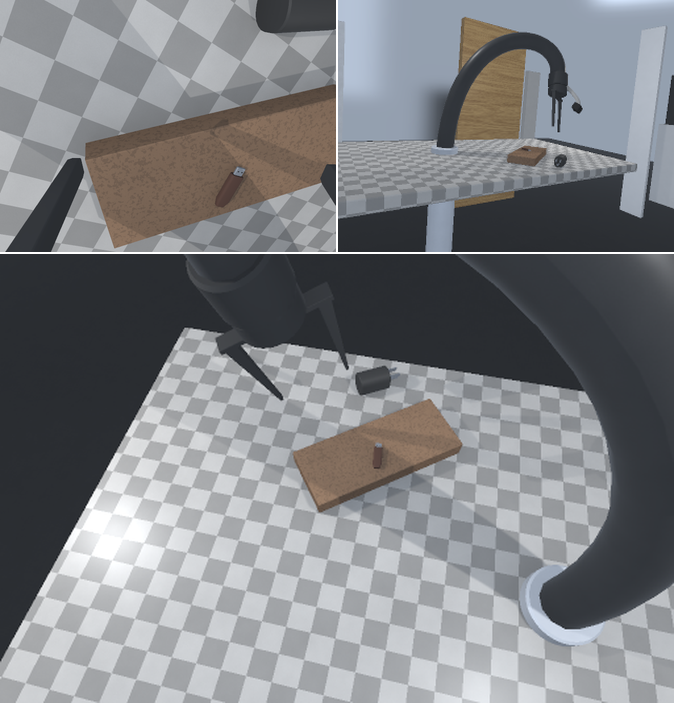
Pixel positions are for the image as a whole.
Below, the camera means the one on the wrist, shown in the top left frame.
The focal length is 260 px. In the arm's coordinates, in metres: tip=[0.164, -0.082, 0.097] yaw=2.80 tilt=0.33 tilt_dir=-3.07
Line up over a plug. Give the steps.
Plug: at (295, 16)
Where the gripper would land: (145, 85)
Gap right in the picture ≈ 0.085 m
Gap up in the picture ≈ 0.046 m
Picture right, in the arm's axes = (cos(yaw), sin(yaw)) = (cos(2.80), sin(2.80)) = (-0.942, 0.335)
Picture up, in the arm's axes = (-sin(yaw), cos(yaw)) = (-0.335, -0.942)
Move = gap right * picture right + gap up * picture up = 0.085 * (-0.942, 0.335) + 0.046 * (-0.335, -0.942) = (-0.095, -0.015) m
New position = tip + move = (0.164, -0.082) + (-0.095, -0.015) = (0.069, -0.097) m
Distance to move = sqrt((-0.095)^2 + (-0.015)^2) = 0.096 m
Lined up to begin with (within 0.02 m)? 0.096 >= 0.02, so no
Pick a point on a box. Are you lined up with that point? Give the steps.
Box: at (202, 158)
Where the gripper would land: (145, 85)
Gap right in the picture ≈ 0.037 m
Gap up in the picture ≈ -0.053 m
Picture right, in the arm's axes = (cos(yaw), sin(yaw)) = (cos(2.80), sin(2.80)) = (-0.942, 0.335)
Picture up, in the arm's axes = (-sin(yaw), cos(yaw)) = (-0.335, -0.942)
Move = gap right * picture right + gap up * picture up = 0.037 * (-0.942, 0.335) + (-0.053) * (-0.335, -0.942) = (-0.017, 0.062) m
New position = tip + move = (0.164, -0.082) + (-0.017, 0.062) = (0.147, -0.020) m
Distance to move = sqrt((-0.017)^2 + 0.062^2) = 0.064 m
Lined up (within 0.02 m)? 0.064 >= 0.02, so no
